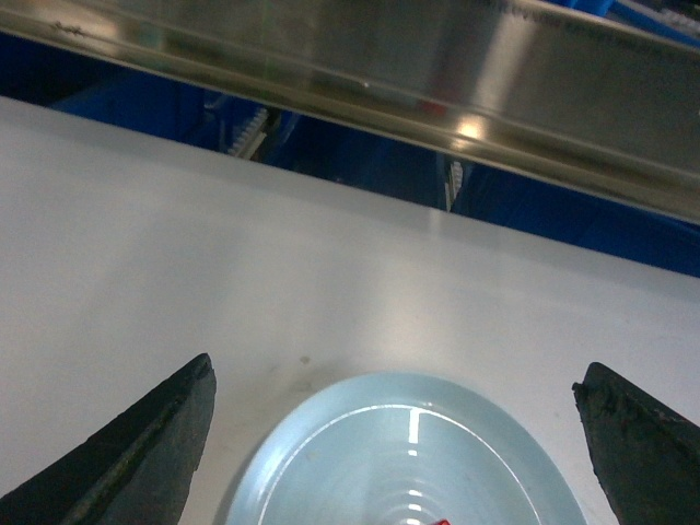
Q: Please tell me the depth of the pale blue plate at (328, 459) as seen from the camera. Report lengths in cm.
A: 23.4 cm or so.
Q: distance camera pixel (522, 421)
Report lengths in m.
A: The depth is 0.273 m.
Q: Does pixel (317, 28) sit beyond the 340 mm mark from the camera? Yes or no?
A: no
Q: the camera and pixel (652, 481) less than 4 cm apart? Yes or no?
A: no
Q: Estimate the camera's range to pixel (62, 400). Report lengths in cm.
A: It's 23.0 cm away.
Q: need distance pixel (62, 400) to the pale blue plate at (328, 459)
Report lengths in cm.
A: 14.4 cm or so.
